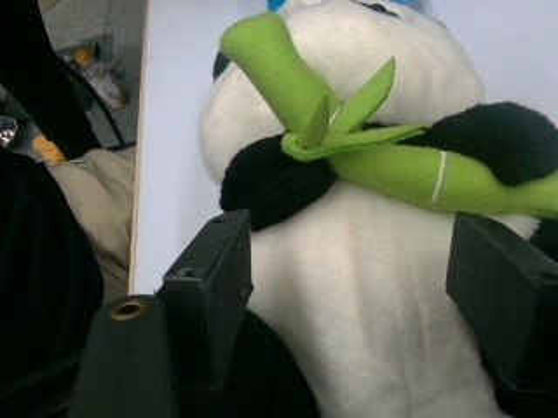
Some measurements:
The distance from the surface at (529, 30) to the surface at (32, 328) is 17 inches.
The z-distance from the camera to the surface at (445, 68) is 6 inches.
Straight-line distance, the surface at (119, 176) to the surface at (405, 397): 15 inches.
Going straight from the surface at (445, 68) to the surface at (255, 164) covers 4 inches.
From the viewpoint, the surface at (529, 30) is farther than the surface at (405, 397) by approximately 6 inches.
